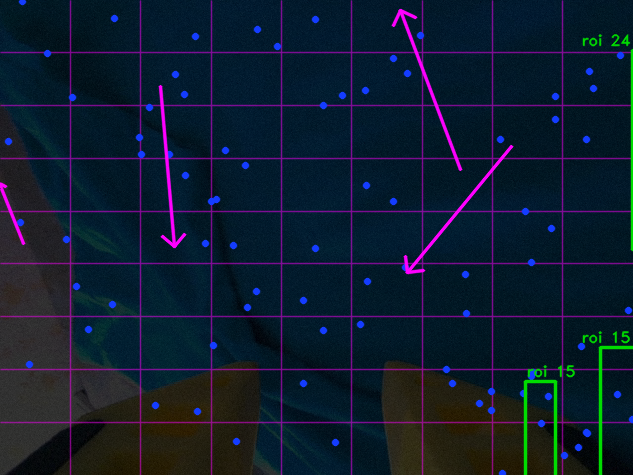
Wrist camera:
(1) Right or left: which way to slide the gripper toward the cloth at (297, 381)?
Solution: Left.
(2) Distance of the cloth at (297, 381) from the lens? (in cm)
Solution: 17.3 cm.
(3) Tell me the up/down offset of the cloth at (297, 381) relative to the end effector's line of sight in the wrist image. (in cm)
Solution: 6.3 cm down.
